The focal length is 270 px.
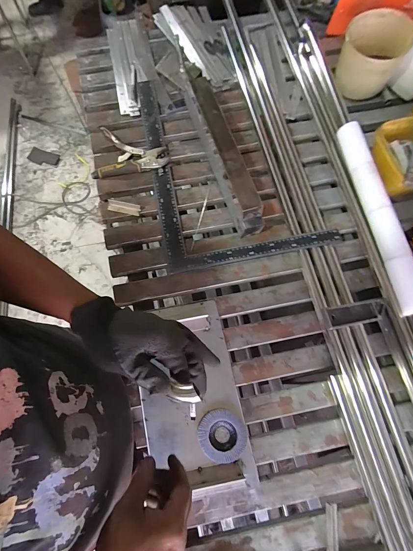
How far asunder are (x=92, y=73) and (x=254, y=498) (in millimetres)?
1182

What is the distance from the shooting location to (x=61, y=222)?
1.617 m

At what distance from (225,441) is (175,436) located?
101 millimetres

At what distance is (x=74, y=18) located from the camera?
6.913 ft

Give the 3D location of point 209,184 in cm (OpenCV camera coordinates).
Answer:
(-0.2, -22.8, 75.9)

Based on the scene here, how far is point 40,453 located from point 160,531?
0.156 metres

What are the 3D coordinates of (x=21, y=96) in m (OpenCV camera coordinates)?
(-1.313, -1.229, 1.929)

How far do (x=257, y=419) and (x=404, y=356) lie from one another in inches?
14.68

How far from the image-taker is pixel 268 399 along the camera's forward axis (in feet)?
1.862

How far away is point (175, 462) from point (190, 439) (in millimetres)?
186

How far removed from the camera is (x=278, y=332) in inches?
24.77

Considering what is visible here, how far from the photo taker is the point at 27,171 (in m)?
1.707

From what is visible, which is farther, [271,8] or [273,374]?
[271,8]

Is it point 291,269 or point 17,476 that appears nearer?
point 17,476

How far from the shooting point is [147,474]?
31.2 cm

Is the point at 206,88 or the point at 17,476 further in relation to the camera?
the point at 206,88

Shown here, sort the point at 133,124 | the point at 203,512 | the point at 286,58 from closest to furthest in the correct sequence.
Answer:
the point at 203,512
the point at 133,124
the point at 286,58

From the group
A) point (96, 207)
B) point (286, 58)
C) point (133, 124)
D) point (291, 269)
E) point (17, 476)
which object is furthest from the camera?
point (96, 207)

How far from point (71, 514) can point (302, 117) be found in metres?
1.005

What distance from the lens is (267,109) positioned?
0.865 meters

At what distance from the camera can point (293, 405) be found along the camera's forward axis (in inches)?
22.42

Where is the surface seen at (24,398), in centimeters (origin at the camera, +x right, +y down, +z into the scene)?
(-17.7, 12.0, 23.3)

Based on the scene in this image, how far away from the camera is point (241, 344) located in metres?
0.616
